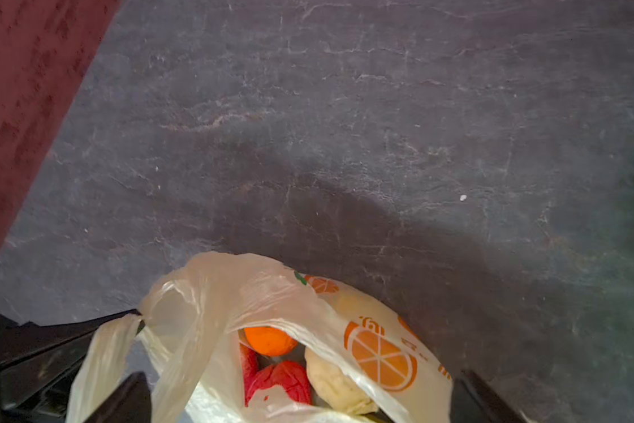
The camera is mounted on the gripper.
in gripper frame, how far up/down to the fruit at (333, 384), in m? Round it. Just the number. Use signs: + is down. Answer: 0.17
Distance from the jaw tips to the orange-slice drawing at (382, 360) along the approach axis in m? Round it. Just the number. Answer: 0.13
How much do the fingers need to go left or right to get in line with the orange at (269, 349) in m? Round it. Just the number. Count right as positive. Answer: -0.02
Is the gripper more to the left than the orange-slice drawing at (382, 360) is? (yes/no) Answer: yes
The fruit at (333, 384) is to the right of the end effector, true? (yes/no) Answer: yes
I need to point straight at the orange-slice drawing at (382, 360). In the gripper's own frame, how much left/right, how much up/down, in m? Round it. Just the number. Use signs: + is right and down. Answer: 0.07, 0.15
